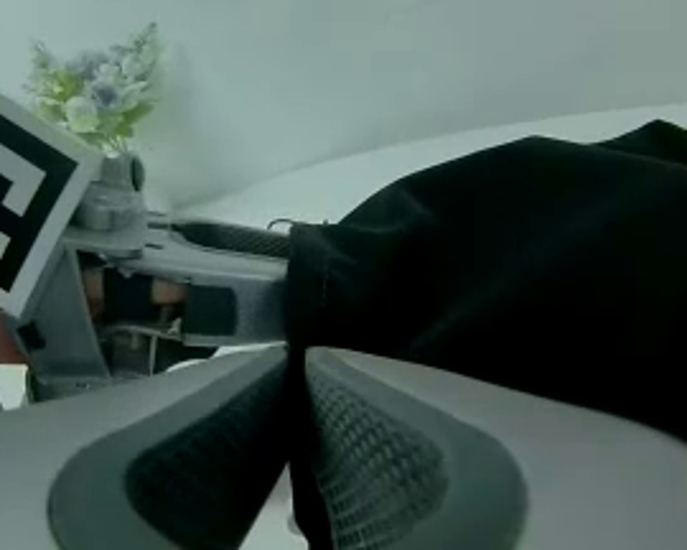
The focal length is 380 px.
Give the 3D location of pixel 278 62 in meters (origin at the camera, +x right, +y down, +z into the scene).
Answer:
(-0.087, -0.291, 0.473)

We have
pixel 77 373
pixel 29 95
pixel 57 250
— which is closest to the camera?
pixel 57 250

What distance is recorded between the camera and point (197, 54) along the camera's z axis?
18.51 inches

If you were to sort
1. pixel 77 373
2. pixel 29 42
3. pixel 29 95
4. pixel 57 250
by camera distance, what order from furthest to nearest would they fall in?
pixel 29 42, pixel 29 95, pixel 77 373, pixel 57 250

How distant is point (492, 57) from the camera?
44.9 cm

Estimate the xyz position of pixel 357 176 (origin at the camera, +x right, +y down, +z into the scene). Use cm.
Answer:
(1.9, -12.2, 48.1)

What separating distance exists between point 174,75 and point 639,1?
69.7cm

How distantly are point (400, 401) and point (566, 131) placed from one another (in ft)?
1.370

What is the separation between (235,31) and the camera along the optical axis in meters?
0.448

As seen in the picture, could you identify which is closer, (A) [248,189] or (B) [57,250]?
(B) [57,250]

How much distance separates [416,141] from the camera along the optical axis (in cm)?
51.4

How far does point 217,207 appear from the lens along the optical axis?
0.572m

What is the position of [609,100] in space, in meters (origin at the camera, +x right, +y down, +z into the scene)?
(0.394, -0.223, 0.470)

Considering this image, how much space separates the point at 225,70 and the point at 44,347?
48.7 centimetres

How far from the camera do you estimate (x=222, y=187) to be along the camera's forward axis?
0.603 m

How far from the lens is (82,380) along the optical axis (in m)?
0.132

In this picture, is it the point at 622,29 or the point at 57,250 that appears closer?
the point at 57,250

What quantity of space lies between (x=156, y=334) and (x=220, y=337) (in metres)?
0.024

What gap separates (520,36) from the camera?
1.408 feet

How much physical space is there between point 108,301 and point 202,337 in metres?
0.037

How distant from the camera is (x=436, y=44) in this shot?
0.444 metres

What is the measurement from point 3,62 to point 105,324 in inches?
29.64

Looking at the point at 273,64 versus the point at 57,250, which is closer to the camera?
the point at 57,250
